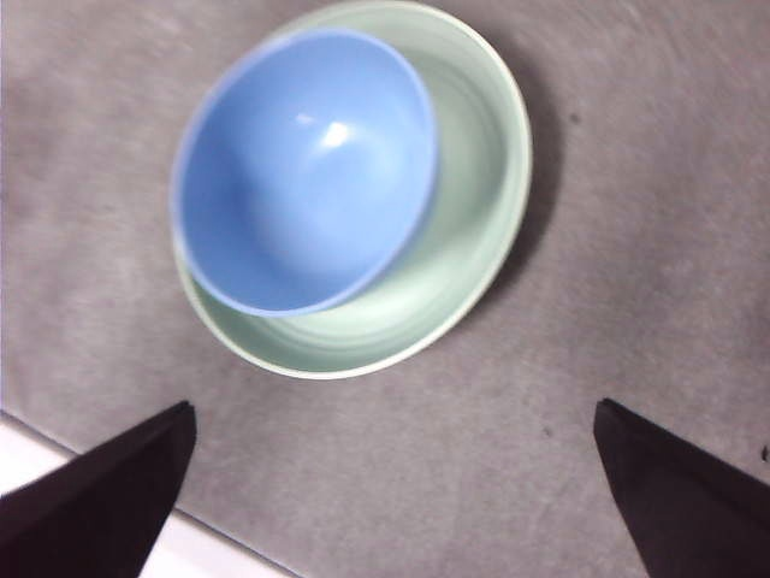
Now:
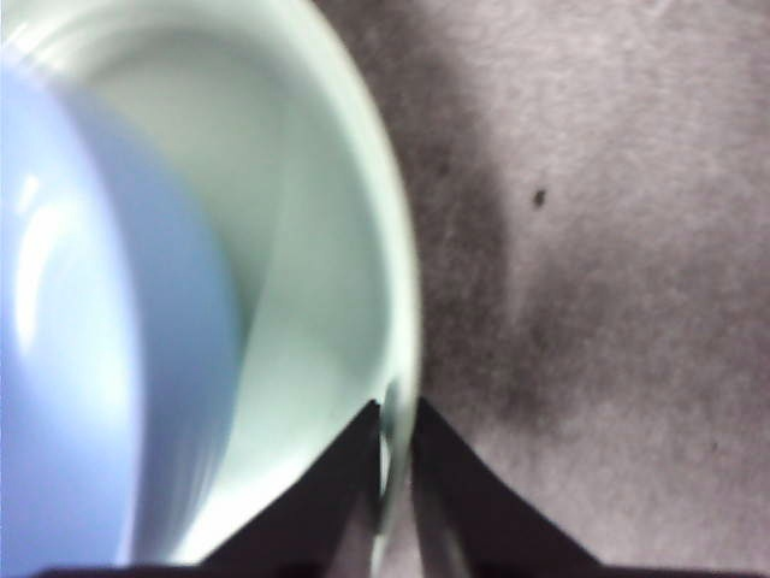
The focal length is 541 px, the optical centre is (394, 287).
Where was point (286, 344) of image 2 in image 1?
[441, 198]
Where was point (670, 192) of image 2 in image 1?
[632, 106]
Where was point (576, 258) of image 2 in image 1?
[592, 139]
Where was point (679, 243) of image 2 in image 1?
[637, 127]
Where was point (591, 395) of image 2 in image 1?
[602, 199]
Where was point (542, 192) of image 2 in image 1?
[574, 115]
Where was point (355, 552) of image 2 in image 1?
on the gripper
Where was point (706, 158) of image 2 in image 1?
[646, 91]
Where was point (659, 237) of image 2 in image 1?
[629, 125]
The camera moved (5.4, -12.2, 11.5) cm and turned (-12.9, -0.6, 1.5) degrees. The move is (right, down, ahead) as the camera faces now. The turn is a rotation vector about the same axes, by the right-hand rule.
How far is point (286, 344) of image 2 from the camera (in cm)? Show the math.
Match in image 1: (441, 198)
Lens distortion: small
Corrected for the turn = (441, 198) rotated by (12.9, 0.6, -1.5) degrees = (446, 64)
Disparity in y = 64 − 344 = -280 px
Pixels from centre = 64 − 287 = -223 px
Depth = (focal length × move down − pixels from centre × move ahead) / disparity = (541 × (-12.2) − (-223) × 11.5) / (-280) = (-6600.2 − (-2564.5)) / (-280) = -4035.7 / (-280) = 14.4 cm
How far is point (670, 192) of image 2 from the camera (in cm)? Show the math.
Match in image 1: (632, 106)
Lens distortion: small
Corrected for the turn = (632, 106) rotated by (12.9, 0.6, -1.5) degrees = (659, -52)
Disparity in y = -52 − 192 = -244 px
Pixels from centre = -52 − 287 = -339 px
Depth = (focal length × move down − pixels from centre × move ahead) / disparity = (541 × (-12.2) − (-339) × 11.5) / (-244) = (-6600.2 − (-3898.5)) / (-244) = -2701.7 / (-244) = 11.1 cm
